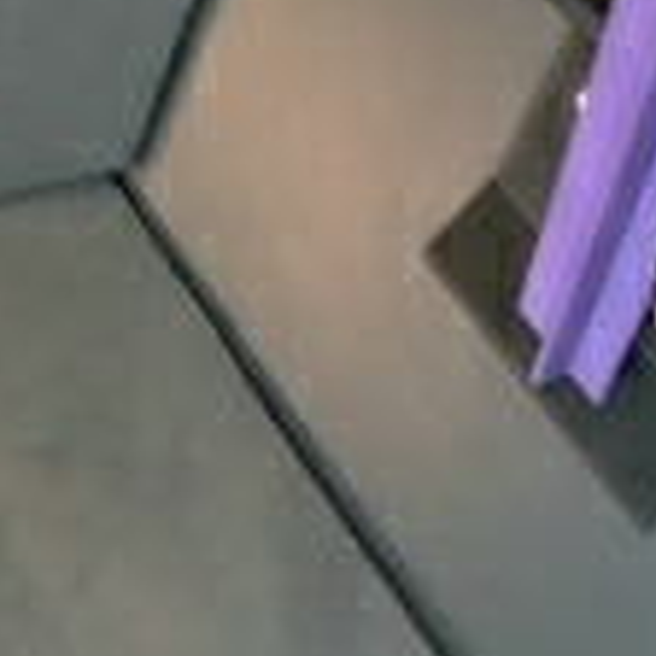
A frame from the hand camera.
### The spot at (547, 260): more than 60 centimetres from the lens or not? Write 1 for yes and 0 for no.
0

### The spot at (114, 149): more than 100 centimetres from the lens or not? Write 1 for yes and 0 for no.
0

### The spot at (313, 14): more than 26 centimetres from the lens or not? Write 1 for yes and 0 for no.
1

### The spot at (284, 237): more than 100 centimetres from the lens or not? Write 1 for yes and 0 for no.
0

### The spot at (120, 582): more than 100 centimetres from the lens or not? Write 1 for yes and 0 for no.
0

### The spot at (149, 190): more than 30 centimetres from the lens or not? Write 1 for yes and 0 for no.
1

### distance camera the spot at (653, 500)
Answer in a sentence.
Its depth is about 33.1 centimetres.

### Give an estimate of the distance between the spot at (149, 190) and the spot at (313, 14). Tell me briefly.
Approximately 13.2 centimetres.

